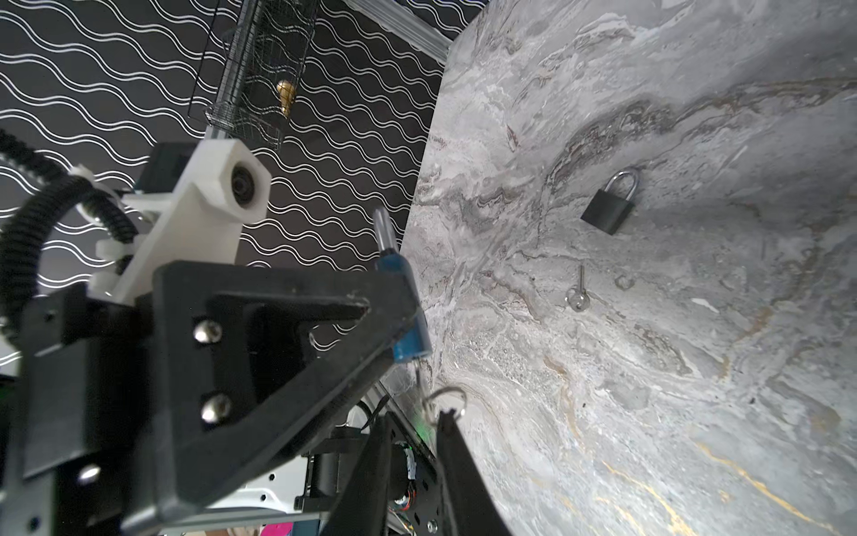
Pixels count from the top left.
The camera defines the axes x right, y down, z forward. What's the position of the dark padlock relative to it in cm?
=> (16.5, -4.1, 25.3)
What is the 3D position of the small silver key relative to the camera, given as x, y, z in cm with axes x right, y down, z forward?
=> (14.8, 3.2, 26.8)
